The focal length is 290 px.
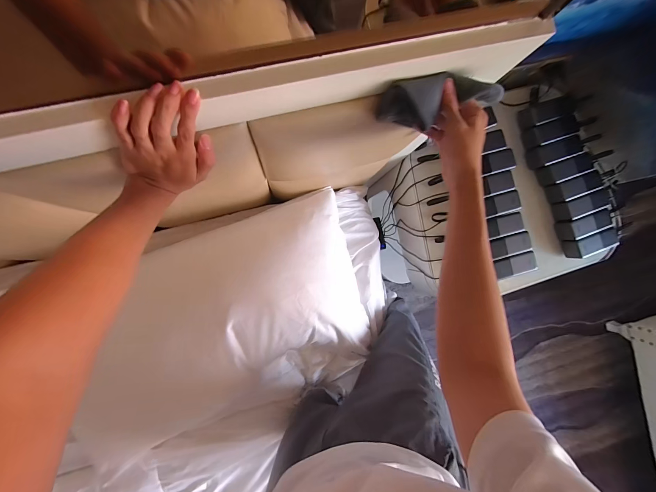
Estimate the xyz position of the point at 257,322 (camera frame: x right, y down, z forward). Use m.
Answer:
(-0.138, 0.149, 0.574)

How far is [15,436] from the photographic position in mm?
161

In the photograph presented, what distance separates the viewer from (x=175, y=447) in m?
0.678

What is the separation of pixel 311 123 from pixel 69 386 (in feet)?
1.206

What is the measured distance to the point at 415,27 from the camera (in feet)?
1.127

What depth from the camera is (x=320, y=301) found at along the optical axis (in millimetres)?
623

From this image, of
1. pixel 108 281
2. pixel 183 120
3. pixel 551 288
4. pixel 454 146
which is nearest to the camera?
pixel 108 281

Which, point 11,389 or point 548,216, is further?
point 548,216

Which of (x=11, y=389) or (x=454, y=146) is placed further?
(x=454, y=146)

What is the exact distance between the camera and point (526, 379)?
138.1cm

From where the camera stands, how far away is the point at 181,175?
364 mm

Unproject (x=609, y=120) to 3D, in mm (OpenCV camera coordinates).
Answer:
(775, -345, 809)

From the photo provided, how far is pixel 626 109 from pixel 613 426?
4.257 feet

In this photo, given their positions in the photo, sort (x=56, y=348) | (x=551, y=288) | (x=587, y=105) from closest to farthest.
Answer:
1. (x=56, y=348)
2. (x=587, y=105)
3. (x=551, y=288)

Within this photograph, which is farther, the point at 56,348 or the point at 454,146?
the point at 454,146

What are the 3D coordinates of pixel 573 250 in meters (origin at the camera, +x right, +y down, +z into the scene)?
(0.653, 0.011, 0.782)

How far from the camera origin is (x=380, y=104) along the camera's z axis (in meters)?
0.376

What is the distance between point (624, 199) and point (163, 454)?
2.078 meters

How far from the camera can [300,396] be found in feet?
2.672

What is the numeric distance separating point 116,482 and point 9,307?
28.37 inches

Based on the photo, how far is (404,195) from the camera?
824 mm

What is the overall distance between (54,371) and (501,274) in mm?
838

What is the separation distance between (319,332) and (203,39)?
619mm
